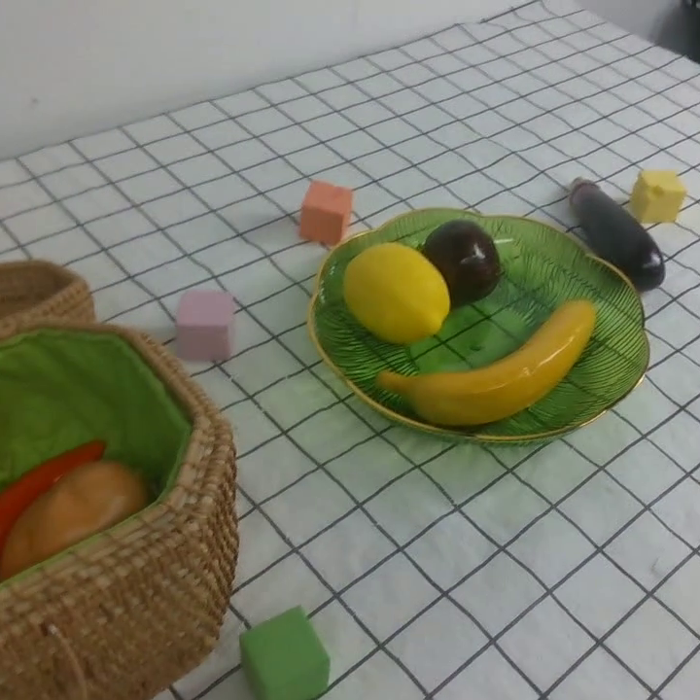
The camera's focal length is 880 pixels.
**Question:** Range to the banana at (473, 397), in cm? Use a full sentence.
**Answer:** The banana at (473, 397) has a depth from the camera of 58.8 cm.

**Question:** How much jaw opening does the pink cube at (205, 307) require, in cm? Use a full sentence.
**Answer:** Edge to edge, the pink cube at (205, 307) spans 3.7 cm.

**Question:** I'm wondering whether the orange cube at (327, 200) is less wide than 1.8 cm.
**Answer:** No.

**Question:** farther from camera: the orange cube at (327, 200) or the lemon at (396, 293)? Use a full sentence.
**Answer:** For the orange cube at (327, 200) versus the lemon at (396, 293), the deeper object is the orange cube.

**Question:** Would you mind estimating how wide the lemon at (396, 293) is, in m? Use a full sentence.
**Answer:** The physical width of the lemon at (396, 293) comes out to 0.081 m.

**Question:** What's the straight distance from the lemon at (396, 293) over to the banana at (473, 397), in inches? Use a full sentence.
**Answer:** The direct distance between the lemon at (396, 293) and the banana at (473, 397) works out to 3.9 in.

